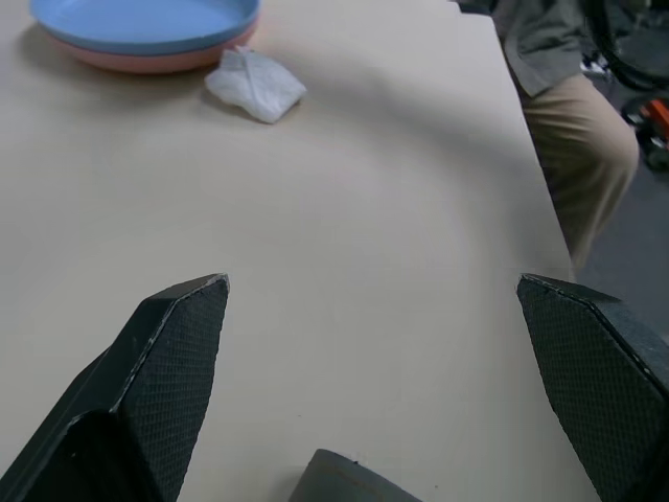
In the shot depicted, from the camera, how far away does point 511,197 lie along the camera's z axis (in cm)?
28.9

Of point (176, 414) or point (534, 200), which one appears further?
point (534, 200)

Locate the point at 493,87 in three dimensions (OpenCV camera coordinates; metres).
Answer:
(0.149, -0.156, 0.385)

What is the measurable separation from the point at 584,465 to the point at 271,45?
414mm

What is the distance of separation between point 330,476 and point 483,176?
235 millimetres

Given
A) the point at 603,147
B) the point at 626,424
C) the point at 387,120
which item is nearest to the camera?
the point at 626,424

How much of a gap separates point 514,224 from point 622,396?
22.5 centimetres

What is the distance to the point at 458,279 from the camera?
0.777 feet

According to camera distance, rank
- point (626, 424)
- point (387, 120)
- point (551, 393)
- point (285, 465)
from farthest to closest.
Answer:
point (387, 120)
point (285, 465)
point (551, 393)
point (626, 424)

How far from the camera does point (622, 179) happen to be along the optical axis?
2.703 ft

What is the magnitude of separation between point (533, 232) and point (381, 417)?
16.3 cm

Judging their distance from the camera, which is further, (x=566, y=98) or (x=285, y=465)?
(x=566, y=98)

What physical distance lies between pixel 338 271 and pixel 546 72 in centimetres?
87.7

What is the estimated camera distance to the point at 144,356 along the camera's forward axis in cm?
6.2

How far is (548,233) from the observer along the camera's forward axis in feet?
0.883

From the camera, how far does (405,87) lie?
14.53 inches

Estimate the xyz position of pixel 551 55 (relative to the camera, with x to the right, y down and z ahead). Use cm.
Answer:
(46.8, -42.9, 88.5)

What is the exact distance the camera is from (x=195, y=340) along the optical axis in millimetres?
79

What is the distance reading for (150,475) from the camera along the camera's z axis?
61 mm

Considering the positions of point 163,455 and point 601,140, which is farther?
point 601,140

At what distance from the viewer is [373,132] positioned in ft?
1.056

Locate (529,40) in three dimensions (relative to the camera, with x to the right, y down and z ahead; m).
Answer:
(0.424, -0.466, 0.893)

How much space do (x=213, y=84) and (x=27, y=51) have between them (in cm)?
18.7
